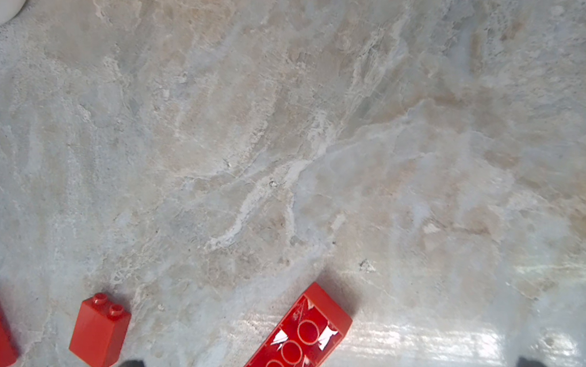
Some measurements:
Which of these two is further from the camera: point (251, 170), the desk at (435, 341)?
Point (251, 170), it's more distant.

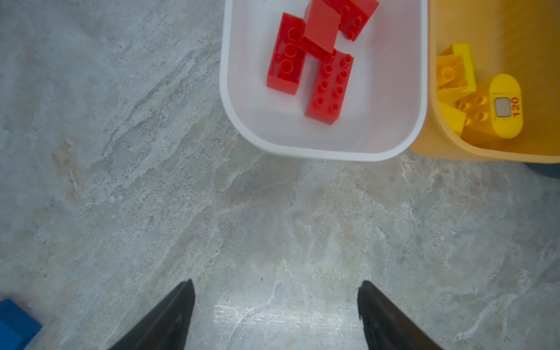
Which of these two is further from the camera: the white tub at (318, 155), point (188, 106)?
Point (188, 106), it's more distant.

